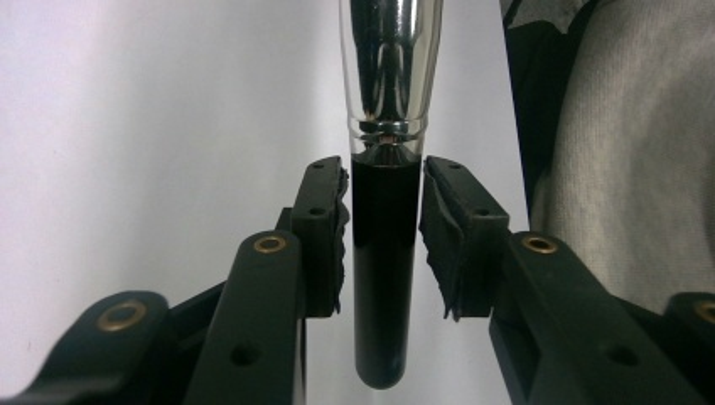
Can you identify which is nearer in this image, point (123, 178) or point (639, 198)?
point (123, 178)

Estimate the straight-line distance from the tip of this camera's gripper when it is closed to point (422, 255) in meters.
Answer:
0.056

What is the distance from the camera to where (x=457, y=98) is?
0.608 ft

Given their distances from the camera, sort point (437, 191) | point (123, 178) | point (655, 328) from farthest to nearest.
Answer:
point (123, 178) > point (437, 191) > point (655, 328)

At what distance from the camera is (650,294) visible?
0.620 ft

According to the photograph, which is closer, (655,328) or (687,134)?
(655,328)

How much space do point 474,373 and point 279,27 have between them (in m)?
0.185

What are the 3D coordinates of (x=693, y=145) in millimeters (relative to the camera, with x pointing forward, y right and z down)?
(194, 179, -30)

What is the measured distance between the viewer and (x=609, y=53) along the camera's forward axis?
212 millimetres

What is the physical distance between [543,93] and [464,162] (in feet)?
0.465

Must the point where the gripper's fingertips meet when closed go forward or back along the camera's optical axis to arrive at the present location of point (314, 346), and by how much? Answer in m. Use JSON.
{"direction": "forward", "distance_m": 0.030}

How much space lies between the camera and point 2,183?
148mm

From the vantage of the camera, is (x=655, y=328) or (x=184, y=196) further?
(x=184, y=196)

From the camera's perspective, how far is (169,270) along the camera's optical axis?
144 millimetres

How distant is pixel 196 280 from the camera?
14.4 centimetres

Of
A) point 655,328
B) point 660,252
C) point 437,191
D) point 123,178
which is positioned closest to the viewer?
point 655,328

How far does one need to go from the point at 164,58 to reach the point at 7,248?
103mm

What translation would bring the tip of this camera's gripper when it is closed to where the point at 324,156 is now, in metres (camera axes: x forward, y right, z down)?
(0.056, -0.025, -0.023)

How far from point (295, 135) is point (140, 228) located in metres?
0.076

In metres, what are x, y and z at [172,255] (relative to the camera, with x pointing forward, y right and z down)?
(0.146, -0.074, 0.021)

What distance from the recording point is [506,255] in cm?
7.2

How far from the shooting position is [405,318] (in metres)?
0.101

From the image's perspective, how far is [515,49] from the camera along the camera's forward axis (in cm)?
28.6

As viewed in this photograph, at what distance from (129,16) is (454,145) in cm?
17.3

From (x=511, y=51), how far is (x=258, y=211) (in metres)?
0.241

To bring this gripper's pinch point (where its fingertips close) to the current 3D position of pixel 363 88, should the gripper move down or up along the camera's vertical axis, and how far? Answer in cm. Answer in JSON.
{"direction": "up", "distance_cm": 2.4}

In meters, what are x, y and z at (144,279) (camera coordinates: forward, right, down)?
(0.142, -0.083, 0.030)
